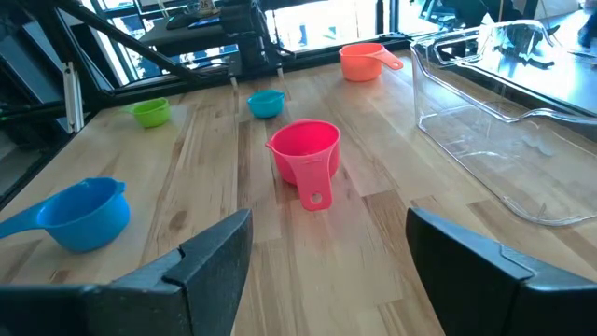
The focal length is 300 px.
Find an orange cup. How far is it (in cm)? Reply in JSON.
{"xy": [364, 56], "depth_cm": 56.6}
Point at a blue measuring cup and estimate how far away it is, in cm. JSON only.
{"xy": [91, 200], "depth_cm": 33.5}
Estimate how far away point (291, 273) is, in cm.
25.5
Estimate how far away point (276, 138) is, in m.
0.358
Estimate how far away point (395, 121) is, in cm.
44.0
